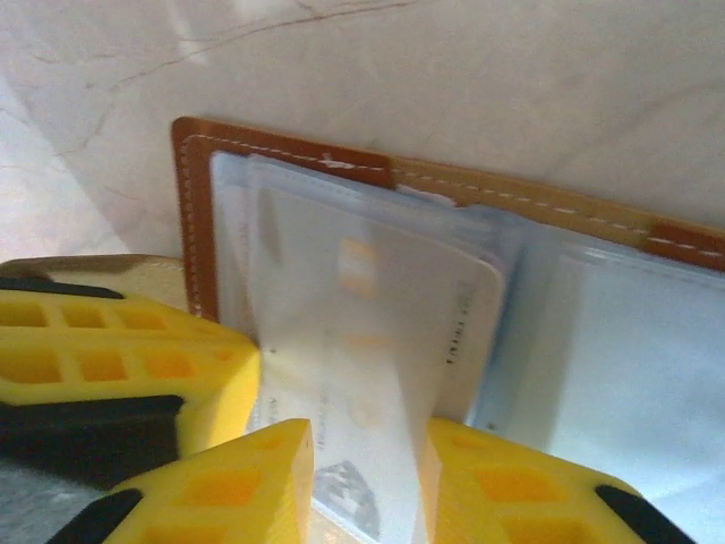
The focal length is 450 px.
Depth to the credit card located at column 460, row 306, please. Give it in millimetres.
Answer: About 82 mm from the camera.
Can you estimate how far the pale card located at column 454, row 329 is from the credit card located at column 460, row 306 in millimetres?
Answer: It's about 5 mm.
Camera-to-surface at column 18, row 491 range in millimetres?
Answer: Maybe 64 mm.
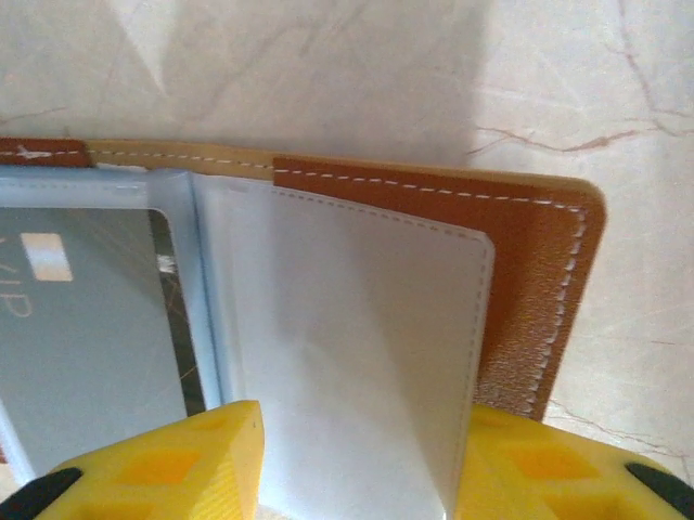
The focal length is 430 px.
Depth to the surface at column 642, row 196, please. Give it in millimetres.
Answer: About 85 mm from the camera.
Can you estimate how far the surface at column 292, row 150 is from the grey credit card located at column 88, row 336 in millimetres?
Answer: It's about 62 mm.
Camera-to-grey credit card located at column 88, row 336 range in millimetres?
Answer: Maybe 96 mm.
